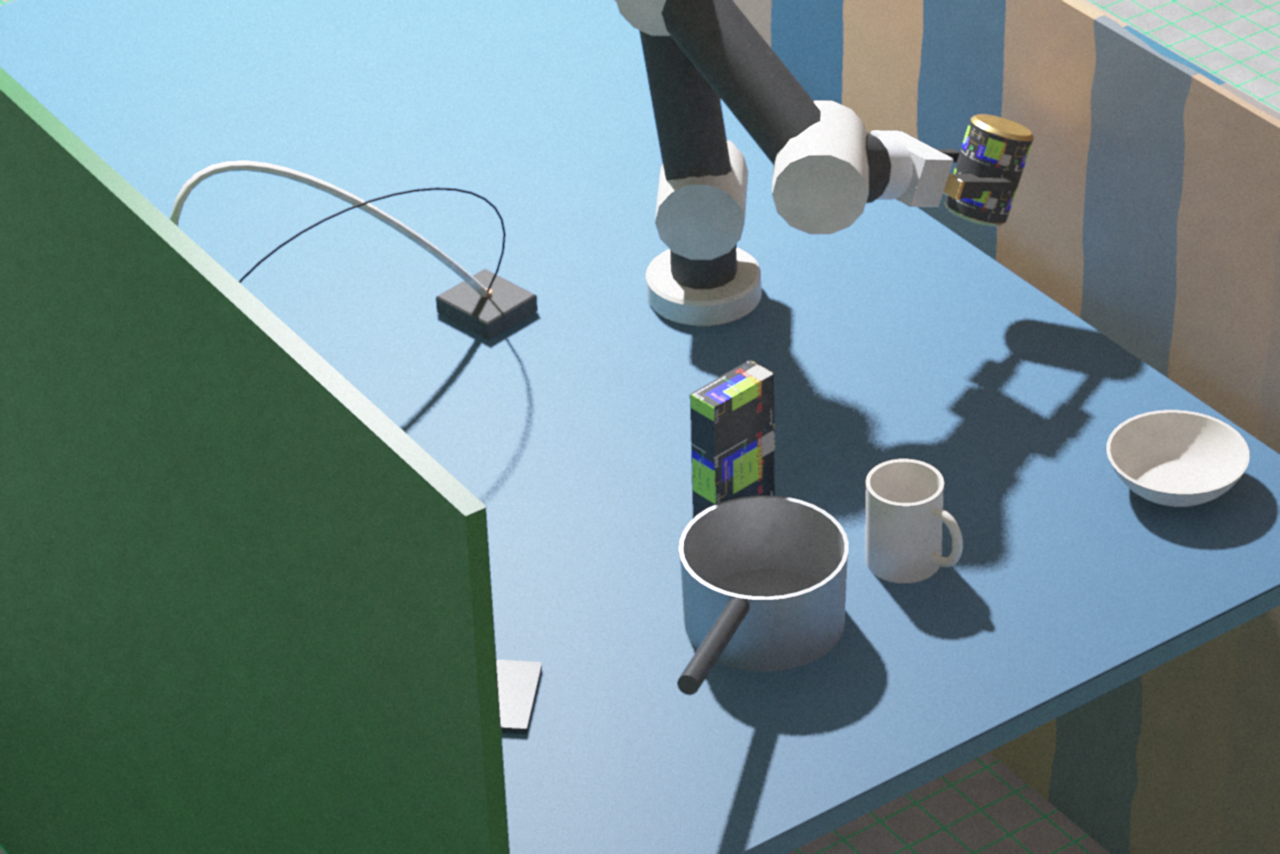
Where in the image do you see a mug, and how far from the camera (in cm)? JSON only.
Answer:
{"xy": [907, 522], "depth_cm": 342.8}

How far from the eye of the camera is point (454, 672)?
284.7 cm

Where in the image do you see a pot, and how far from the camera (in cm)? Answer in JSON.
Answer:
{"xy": [761, 586], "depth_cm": 347.0}

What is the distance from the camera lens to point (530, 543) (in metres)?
3.55

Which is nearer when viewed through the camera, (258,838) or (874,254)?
(258,838)

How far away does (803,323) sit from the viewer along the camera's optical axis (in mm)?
3870

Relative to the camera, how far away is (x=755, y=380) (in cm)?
345.9

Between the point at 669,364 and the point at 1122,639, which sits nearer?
the point at 1122,639

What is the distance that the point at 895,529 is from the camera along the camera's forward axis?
11.271 ft

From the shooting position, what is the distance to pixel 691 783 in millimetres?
3232

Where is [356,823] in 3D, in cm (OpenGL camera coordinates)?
(-26.9, -37.7, -318.6)

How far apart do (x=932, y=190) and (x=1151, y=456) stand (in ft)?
1.24

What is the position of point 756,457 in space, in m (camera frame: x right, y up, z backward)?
(0.122, -0.032, -3.509)

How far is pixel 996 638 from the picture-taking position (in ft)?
11.14

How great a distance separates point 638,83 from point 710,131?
590 millimetres

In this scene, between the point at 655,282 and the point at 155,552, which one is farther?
the point at 655,282

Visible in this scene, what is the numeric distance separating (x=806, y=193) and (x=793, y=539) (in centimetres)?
37.8

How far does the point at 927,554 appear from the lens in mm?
3461

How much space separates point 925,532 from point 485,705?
0.75 meters
